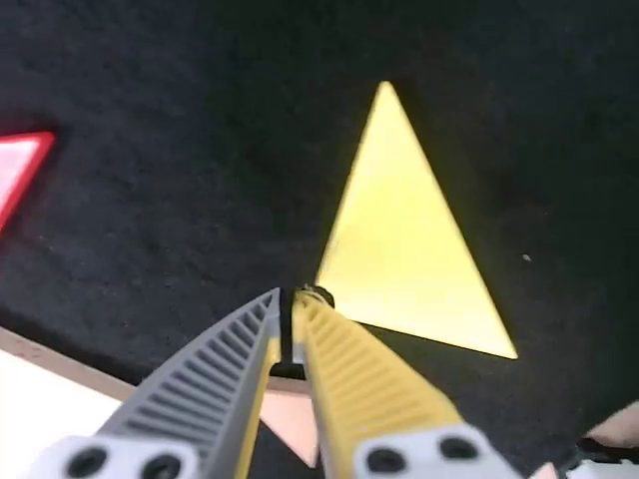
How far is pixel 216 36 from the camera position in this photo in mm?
118

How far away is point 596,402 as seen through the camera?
0.552ft

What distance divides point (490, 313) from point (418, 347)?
0.027 m

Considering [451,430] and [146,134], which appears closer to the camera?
[451,430]

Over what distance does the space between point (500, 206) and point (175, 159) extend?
9.8cm

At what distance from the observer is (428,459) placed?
2.76 inches

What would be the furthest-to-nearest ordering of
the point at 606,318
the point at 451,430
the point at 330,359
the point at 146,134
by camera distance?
the point at 606,318, the point at 146,134, the point at 330,359, the point at 451,430

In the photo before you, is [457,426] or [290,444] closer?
[457,426]

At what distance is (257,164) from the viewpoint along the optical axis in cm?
13.2

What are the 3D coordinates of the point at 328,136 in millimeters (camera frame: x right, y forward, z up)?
(6, 129, 28)

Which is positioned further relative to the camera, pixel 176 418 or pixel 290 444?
pixel 290 444

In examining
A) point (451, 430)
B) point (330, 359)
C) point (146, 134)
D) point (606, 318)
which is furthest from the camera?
point (606, 318)

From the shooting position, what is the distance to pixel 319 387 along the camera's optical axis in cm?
9.3

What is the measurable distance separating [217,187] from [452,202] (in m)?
0.071

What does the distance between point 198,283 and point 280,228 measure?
0.112ft

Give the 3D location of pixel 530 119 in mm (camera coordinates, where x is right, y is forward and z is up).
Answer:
(62, 127, 32)

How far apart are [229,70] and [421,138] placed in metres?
0.056

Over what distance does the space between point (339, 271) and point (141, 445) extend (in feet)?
0.285

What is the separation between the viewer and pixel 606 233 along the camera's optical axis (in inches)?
5.53

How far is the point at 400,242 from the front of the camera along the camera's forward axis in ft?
0.469

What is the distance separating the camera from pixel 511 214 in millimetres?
139

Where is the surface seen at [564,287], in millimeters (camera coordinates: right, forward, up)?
(83, 149, -18)

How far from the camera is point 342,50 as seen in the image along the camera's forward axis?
12.0cm
